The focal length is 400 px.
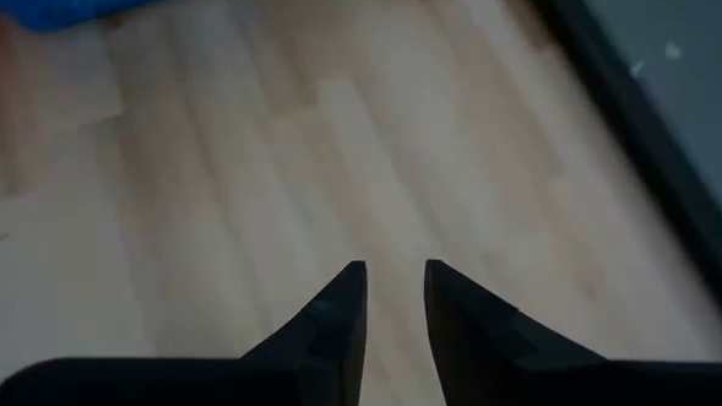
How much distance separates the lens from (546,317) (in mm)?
208

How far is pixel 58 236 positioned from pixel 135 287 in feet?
0.148

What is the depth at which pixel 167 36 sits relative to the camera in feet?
0.728

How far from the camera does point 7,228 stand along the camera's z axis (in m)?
0.183

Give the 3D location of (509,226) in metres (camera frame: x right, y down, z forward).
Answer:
(0.082, 0.013, 0.220)

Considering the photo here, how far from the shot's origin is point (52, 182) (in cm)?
19.2

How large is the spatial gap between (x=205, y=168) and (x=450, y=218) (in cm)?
13.2

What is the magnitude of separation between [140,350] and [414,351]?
0.421 ft

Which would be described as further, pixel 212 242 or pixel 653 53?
pixel 653 53

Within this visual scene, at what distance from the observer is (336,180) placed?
213 mm

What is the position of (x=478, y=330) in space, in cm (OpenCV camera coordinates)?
(2.0, 2.2, 6.8)

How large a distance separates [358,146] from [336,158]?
14mm

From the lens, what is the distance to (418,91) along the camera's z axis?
23.5cm

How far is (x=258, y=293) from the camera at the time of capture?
0.191 metres

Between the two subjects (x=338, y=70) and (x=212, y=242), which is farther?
(x=338, y=70)

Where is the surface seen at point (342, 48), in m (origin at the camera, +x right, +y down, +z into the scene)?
(-0.011, -0.091, 0.236)

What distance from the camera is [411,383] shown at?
19.0 centimetres

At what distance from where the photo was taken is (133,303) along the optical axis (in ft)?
0.598

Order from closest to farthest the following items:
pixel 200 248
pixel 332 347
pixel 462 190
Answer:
pixel 332 347, pixel 200 248, pixel 462 190

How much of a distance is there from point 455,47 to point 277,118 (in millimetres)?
119

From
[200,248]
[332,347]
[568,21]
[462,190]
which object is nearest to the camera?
[332,347]

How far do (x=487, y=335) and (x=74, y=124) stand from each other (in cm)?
22.5
